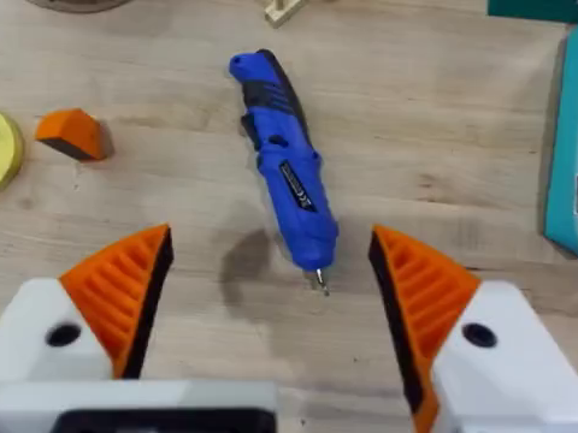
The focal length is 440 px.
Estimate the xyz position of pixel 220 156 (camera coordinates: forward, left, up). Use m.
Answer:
(0.413, 0.065, 0.057)

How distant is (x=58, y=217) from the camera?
0.40 m

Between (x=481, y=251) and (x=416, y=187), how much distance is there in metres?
0.08

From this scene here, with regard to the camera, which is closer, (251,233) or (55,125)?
(55,125)

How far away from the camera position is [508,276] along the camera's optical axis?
1.370 ft

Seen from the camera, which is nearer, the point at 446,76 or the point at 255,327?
the point at 255,327

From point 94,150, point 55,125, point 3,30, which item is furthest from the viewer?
point 3,30

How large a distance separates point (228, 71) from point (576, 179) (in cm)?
32.3

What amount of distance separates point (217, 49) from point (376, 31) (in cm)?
15.5

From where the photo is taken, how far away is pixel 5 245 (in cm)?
39.6

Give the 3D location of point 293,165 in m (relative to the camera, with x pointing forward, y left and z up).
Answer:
(0.373, -0.003, 0.043)

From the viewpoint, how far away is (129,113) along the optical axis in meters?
0.41

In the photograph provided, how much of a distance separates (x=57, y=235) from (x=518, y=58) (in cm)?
47.0

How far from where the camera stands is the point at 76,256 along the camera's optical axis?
399 mm

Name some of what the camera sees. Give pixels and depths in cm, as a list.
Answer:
- blue screwdriver [288,168]: 37.2 cm

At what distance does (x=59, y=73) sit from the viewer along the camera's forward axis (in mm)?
412

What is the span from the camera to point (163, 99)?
41.5cm

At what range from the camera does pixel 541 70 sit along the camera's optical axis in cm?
43.6
